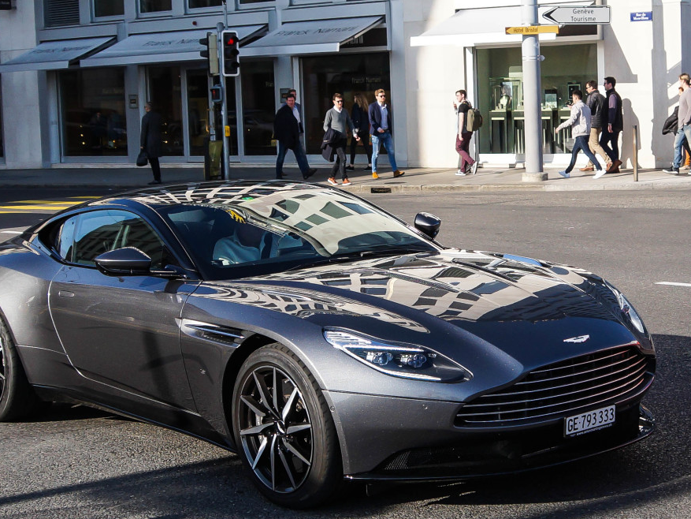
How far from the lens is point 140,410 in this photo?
5.59 meters

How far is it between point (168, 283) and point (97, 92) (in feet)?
96.4

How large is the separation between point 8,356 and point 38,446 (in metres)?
0.66

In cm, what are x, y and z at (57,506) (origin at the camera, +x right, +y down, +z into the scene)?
(-129, 111, 491)

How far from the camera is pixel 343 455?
447 cm

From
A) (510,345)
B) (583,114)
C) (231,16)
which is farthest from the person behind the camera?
(231,16)

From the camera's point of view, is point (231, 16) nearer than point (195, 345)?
No

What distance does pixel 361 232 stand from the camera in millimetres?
6080

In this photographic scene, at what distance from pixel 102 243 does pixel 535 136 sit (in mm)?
17107

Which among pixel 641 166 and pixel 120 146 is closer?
pixel 641 166

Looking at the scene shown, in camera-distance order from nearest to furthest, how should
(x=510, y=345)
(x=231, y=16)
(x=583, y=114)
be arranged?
1. (x=510, y=345)
2. (x=583, y=114)
3. (x=231, y=16)

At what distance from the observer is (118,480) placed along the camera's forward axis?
5.26 m

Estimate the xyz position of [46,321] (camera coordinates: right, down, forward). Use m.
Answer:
(-1.66, 0.34, 6.07)

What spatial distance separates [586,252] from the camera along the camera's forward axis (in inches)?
496

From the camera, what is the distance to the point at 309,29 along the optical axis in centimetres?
2863

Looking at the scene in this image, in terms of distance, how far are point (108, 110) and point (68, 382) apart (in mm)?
28405

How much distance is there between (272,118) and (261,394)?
2571 centimetres

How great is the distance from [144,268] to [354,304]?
1218 mm

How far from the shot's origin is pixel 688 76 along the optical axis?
2174 cm

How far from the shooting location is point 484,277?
536 centimetres

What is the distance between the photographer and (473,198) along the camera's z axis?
20.4 metres

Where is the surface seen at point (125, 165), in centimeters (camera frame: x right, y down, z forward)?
(-664, -284, 3299)

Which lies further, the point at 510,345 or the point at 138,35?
the point at 138,35
